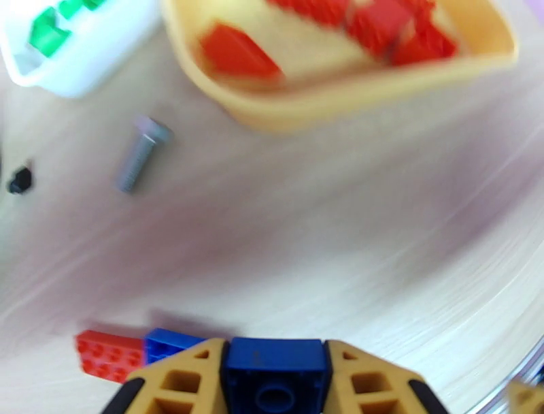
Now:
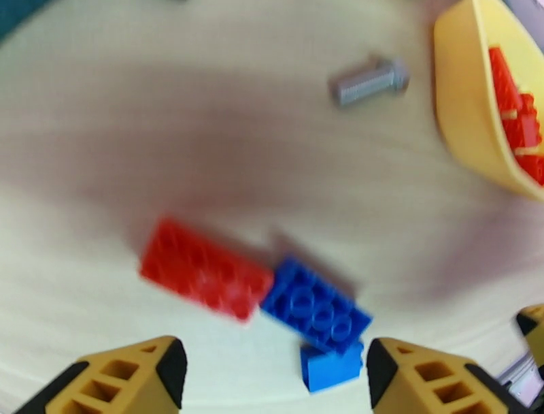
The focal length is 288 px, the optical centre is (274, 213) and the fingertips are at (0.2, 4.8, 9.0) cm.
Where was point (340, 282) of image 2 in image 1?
[210, 333]
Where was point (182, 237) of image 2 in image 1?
[83, 342]
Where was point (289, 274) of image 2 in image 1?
[145, 344]
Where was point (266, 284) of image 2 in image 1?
[141, 354]
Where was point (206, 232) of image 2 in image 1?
[107, 330]
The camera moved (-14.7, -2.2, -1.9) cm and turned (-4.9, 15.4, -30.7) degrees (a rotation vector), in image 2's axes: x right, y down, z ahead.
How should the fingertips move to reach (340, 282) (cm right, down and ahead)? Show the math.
Same point in image 1: (210, 333)
Lens distortion: small
Corrected for the turn = (210, 333) rotated by (4.9, -15.4, 30.7) degrees = (74, 244)
Shift in x = 74 − 340 = -266 px
Pixels from centre = 74 − 274 = -200 px
Depth = (focal length × move right − pixels from centre × move ahead) ÷ shift = (288 × (-14.7) − (-200) × (-1.9)) ÷ (-266) = (-4233.6 − 380) ÷ (-266) = -4613.6 ÷ (-266) = 17.3 cm
Right of the camera ≈ 4.2 cm
Down from the camera ≈ 4.4 cm
From the fingertips = (right, down, depth) − fingertips = (4.2, 4.4, 17.3) − (0.2, 4.8, 9.0) = (4.0, -0.4, 8.3) cm
Would closing now pinch that exact spot? no
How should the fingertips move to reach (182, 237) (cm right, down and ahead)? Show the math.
Same point in image 1: (83, 342)
Lens distortion: too large to triangulate
Depth ≈ 12.8 cm
Right of the camera = (x − centre x) × depth ÷ focal length = (182 − 274) × 12.8 ÷ 288 = -4.1 cm
Down from the camera = (y − centre y) × depth ÷ focal length = (237 − 213) × 12.8 ÷ 288 = 1.1 cm
From the fingertips = (right, down, depth) − fingertips = (-4.1, 1.1, 12.8) − (0.2, 4.8, 9.0) = (-4.3, -3.7, 3.8) cm
Would closing now pinch that exact spot? no
